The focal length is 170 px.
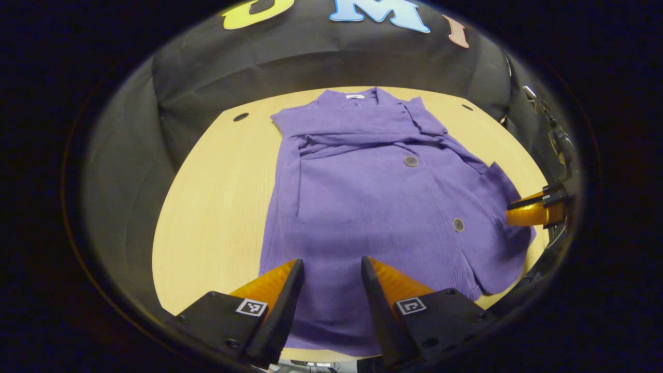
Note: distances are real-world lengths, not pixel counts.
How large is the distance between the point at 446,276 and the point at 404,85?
2.459 ft

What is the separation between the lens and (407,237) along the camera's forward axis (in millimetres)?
175

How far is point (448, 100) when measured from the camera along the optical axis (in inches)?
18.48

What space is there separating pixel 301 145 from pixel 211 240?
0.231 metres

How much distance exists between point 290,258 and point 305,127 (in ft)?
0.826

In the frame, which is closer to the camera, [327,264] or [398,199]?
[327,264]

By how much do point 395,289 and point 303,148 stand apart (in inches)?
9.98

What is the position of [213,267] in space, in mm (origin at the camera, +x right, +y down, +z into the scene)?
(-170, 127, 170)

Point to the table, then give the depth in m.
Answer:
(217,197), 0.249 m

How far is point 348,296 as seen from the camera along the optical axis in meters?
0.137

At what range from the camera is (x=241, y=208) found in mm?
231

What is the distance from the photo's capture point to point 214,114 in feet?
1.845

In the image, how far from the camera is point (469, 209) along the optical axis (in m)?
0.184

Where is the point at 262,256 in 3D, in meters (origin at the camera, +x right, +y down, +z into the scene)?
(-0.083, 0.091, 0.174)

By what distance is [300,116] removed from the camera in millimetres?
345

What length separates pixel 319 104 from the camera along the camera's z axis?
410 mm

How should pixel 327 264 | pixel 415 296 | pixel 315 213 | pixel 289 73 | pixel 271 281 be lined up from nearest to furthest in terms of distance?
pixel 415 296 → pixel 271 281 → pixel 327 264 → pixel 315 213 → pixel 289 73

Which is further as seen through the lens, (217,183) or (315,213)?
(217,183)
